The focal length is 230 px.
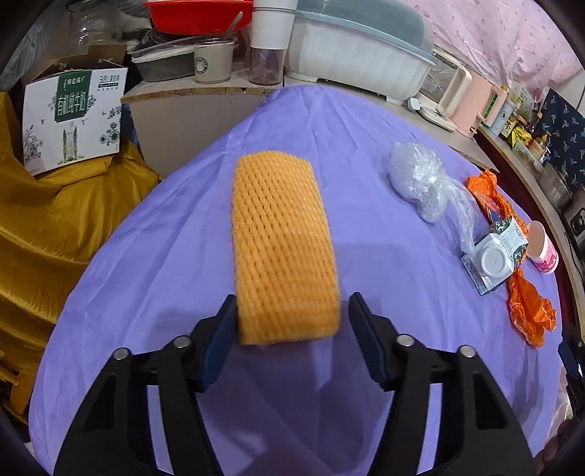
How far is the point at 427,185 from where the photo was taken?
0.169m

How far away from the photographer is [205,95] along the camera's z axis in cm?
36.2

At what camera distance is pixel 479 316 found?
0.143 meters

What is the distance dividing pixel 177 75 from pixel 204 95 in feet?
0.398

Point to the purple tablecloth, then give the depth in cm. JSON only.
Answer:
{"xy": [384, 227], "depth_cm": 17.2}

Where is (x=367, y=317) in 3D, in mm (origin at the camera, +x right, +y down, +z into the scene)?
(32, 35, 90)

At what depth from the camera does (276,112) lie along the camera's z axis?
0.808 feet

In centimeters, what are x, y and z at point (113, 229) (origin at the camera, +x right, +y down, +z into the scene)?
(-37.7, -1.8, 35.9)

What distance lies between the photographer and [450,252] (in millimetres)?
176

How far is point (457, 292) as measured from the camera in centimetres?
15.3

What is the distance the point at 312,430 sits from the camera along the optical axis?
87mm

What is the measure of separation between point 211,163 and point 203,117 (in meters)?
0.320

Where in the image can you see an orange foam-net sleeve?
(283,249)

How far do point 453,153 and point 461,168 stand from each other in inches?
1.98

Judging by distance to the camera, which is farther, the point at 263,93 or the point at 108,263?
the point at 263,93

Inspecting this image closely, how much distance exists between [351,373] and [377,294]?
5.5 centimetres

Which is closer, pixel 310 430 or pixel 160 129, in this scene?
pixel 310 430

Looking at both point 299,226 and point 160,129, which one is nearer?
point 299,226

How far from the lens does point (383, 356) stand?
0.069 metres
